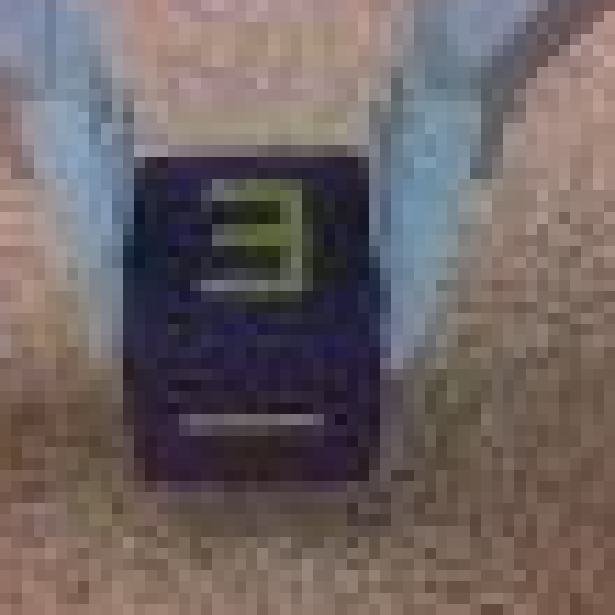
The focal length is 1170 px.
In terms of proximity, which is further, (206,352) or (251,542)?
(251,542)

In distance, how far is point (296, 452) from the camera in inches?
7.25

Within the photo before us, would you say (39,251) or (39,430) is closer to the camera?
(39,430)

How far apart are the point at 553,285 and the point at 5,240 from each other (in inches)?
4.31

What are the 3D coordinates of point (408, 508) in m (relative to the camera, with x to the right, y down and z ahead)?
(0.017, 0.034, 0.197)

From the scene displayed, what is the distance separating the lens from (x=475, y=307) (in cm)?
22.4

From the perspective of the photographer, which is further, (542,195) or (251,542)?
(542,195)

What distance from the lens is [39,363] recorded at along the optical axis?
0.716 feet

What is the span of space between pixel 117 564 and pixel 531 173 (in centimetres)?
11.8

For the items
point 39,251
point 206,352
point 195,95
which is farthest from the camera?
point 195,95

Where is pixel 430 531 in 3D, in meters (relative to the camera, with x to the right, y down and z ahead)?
(0.020, 0.037, 0.195)

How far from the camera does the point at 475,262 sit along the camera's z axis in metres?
0.23

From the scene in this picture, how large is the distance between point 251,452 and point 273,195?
40 mm

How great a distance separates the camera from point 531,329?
22.1 cm

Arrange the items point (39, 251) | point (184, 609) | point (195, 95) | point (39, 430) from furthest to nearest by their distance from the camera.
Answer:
point (195, 95) > point (39, 251) > point (39, 430) > point (184, 609)

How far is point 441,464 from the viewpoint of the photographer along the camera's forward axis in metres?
0.20

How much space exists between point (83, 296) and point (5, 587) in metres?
0.06

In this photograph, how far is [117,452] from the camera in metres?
0.20

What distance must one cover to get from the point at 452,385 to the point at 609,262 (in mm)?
44

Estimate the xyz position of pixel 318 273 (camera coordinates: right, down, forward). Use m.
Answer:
(0.002, -0.005, 0.170)

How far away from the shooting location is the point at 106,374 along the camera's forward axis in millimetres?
216

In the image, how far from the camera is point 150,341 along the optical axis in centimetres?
16.4
